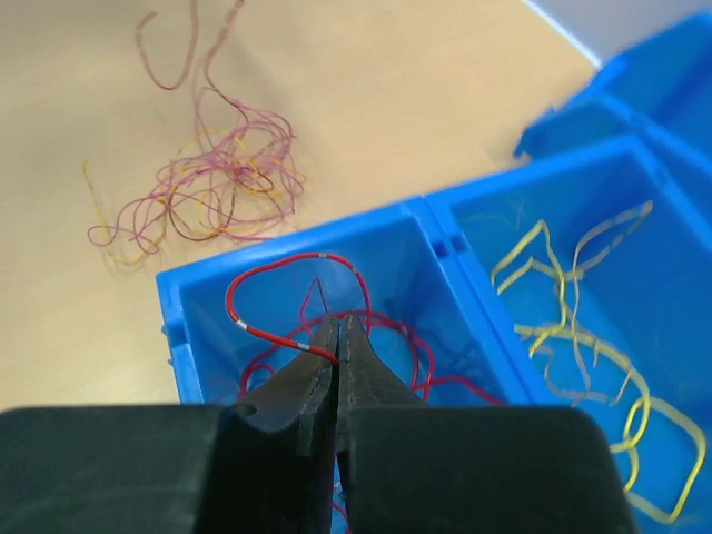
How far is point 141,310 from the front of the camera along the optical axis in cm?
33.2

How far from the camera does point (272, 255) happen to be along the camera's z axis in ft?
0.767

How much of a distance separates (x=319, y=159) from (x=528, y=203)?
0.649 feet

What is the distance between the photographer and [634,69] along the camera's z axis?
0.388 m

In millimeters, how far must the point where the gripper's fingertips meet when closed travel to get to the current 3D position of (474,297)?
99

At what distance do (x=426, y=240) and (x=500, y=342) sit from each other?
65 mm

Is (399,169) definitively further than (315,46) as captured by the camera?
No

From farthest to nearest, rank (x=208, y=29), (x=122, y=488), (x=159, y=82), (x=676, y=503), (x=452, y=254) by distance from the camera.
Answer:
1. (x=208, y=29)
2. (x=159, y=82)
3. (x=676, y=503)
4. (x=452, y=254)
5. (x=122, y=488)

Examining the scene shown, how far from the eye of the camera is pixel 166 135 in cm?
41.1

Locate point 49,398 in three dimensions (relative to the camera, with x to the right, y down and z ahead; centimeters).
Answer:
(-21.5, 9.0, 30.2)

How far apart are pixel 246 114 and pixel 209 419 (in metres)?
0.435

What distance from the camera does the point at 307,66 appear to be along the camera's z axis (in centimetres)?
45.6

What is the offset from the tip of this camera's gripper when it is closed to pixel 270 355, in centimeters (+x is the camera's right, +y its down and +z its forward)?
(-5.8, 4.2, 16.8)

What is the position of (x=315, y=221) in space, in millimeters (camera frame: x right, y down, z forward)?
(-36, -41, 371)

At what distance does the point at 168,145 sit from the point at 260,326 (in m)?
0.216

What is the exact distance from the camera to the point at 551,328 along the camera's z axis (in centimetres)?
32.3

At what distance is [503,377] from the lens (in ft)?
0.669

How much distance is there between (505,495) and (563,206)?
0.983 feet

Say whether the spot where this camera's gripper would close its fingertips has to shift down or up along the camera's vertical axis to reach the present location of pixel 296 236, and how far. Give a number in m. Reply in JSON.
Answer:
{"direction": "up", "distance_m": 0.037}

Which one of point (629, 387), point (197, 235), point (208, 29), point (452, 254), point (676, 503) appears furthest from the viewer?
point (208, 29)

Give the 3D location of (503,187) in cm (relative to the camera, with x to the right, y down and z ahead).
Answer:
(8.5, -4.8, 25.6)

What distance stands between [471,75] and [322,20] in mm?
180

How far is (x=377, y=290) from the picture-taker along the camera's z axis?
0.307 metres

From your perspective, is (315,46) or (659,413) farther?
(315,46)

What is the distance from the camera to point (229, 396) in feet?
0.853

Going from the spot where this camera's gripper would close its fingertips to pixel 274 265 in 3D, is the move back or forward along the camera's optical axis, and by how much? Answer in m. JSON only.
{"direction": "forward", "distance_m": 0.091}
